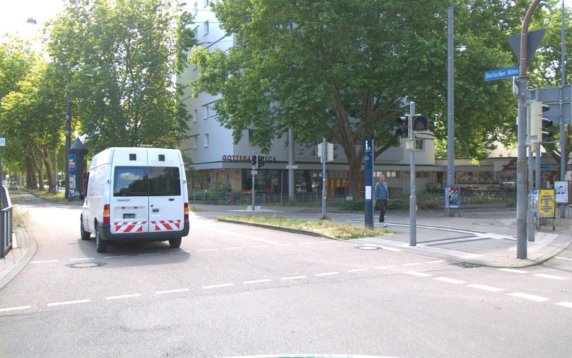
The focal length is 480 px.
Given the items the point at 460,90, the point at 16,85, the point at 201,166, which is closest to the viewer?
the point at 460,90

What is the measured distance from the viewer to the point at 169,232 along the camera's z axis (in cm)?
1051

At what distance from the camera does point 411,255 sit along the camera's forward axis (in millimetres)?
10943

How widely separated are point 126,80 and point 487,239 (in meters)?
46.4

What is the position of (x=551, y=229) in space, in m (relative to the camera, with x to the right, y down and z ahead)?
(8.33, 1.63, 15.33)

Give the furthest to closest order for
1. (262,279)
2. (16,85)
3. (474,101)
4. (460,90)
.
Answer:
(16,85)
(474,101)
(460,90)
(262,279)

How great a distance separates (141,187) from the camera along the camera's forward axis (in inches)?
504

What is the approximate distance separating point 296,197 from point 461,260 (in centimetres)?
3024

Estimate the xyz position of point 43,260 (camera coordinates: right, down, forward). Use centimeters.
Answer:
(-523, 171, 1018)

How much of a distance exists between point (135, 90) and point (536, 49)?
41272 mm

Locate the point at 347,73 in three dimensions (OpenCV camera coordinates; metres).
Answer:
(3.29, -5.64, 27.90)

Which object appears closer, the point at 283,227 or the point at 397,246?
the point at 397,246

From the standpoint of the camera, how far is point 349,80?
27737mm

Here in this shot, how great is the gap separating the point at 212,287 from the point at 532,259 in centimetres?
680

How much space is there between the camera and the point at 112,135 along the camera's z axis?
151ft

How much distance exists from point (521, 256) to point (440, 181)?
48.8 metres

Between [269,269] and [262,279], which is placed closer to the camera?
[262,279]

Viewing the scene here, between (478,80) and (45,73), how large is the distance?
42235 mm

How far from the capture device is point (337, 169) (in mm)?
50174

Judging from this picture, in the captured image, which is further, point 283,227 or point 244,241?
point 283,227

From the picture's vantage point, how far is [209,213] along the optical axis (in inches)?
1049

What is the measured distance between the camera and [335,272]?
347 inches

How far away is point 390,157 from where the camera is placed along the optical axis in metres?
53.0
